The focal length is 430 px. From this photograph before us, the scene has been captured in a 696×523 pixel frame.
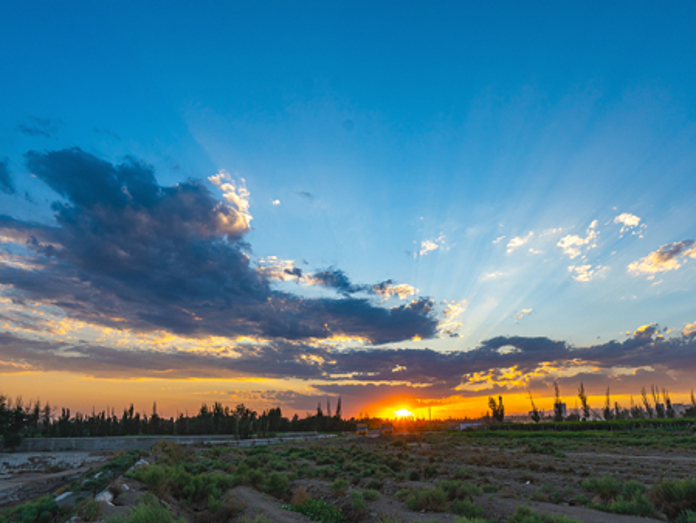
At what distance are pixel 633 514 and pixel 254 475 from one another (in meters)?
19.7

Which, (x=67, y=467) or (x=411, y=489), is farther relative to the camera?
(x=67, y=467)

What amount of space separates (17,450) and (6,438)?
2.37 metres

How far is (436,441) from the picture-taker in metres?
66.8

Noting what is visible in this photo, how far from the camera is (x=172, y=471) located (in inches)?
972

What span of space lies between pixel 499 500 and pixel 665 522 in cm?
655

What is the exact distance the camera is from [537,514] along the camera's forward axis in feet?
46.6

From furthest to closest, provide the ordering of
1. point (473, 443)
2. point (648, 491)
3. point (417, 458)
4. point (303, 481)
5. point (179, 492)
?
point (473, 443) > point (417, 458) > point (303, 481) > point (179, 492) > point (648, 491)

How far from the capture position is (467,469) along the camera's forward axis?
29.2 meters

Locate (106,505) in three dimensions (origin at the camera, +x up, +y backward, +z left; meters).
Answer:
(-8.28, -15.16, 7.96)

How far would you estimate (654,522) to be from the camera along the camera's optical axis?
13819mm

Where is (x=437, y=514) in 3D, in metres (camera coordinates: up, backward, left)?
(-10.47, -16.88, -3.83)

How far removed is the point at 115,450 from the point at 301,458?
1446 inches

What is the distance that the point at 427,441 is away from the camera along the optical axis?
6892 cm

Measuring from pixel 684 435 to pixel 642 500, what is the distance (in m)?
60.8

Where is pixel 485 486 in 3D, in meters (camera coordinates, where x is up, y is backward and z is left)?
(-11.88, -21.27, -7.39)

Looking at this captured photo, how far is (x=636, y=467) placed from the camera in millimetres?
26718

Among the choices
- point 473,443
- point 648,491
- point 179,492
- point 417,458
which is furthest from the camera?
point 473,443

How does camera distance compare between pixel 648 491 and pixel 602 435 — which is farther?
pixel 602 435

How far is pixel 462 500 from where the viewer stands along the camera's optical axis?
699 inches

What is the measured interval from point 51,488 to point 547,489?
33.9 metres

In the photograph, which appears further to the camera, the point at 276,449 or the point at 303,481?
the point at 276,449

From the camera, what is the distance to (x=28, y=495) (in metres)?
31.1
